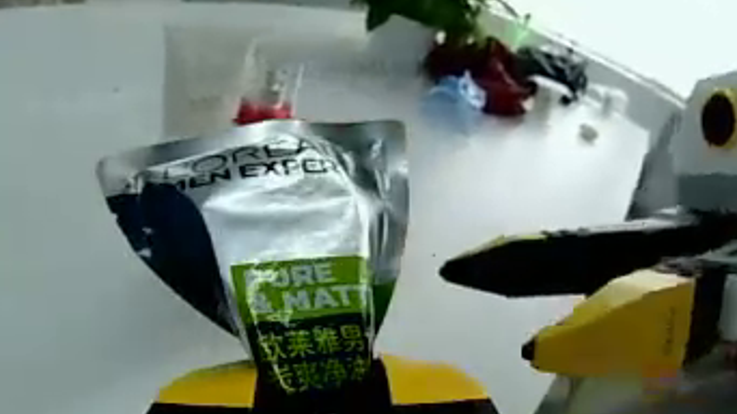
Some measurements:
the green label at <317, 287> real-world length: 30 mm
depth at the green label at <317, 287>: 102 mm
